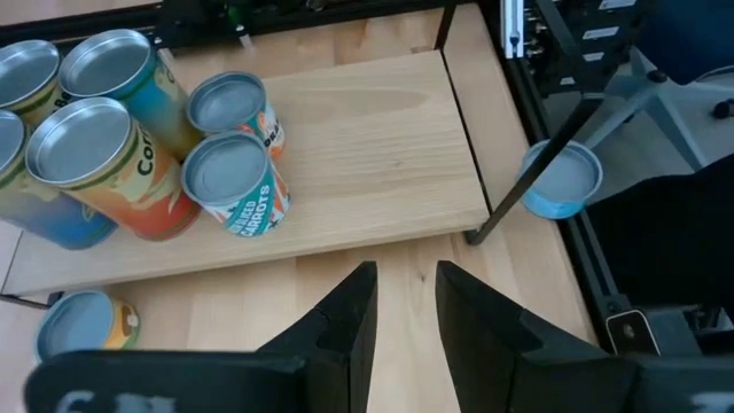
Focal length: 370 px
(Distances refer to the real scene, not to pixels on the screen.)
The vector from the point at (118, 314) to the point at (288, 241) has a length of 16 centimetres.
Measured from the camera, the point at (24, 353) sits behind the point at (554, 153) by 12 centimetres.
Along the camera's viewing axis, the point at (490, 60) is 43 centimetres out.
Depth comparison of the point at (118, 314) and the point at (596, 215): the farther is the point at (596, 215).
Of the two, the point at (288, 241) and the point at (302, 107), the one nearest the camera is the point at (288, 241).
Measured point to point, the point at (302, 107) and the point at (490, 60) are 23 centimetres apart.
